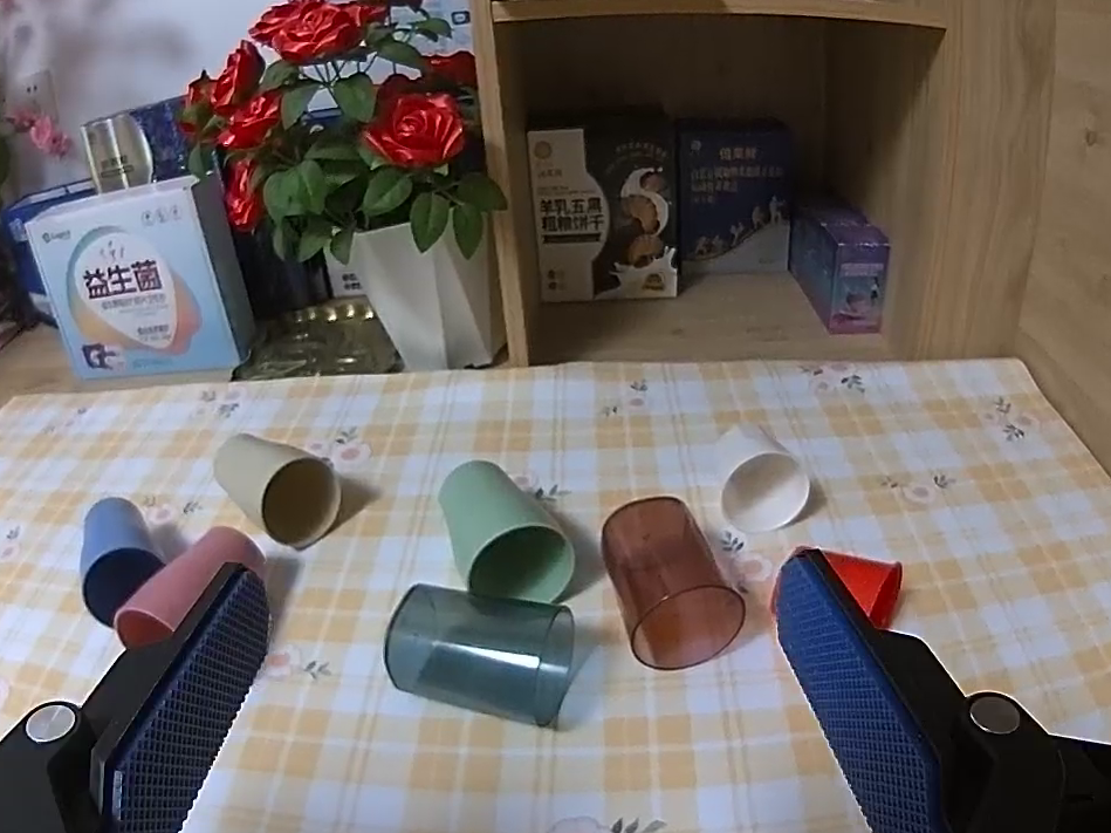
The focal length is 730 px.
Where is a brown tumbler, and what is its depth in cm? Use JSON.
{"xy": [680, 608], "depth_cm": 37.2}
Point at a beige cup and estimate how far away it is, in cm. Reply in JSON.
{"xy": [283, 486], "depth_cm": 52.7}
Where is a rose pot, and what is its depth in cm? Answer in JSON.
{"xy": [433, 301], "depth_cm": 70.6}
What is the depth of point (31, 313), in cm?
106.7
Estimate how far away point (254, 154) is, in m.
0.575
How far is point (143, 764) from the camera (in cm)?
7.1
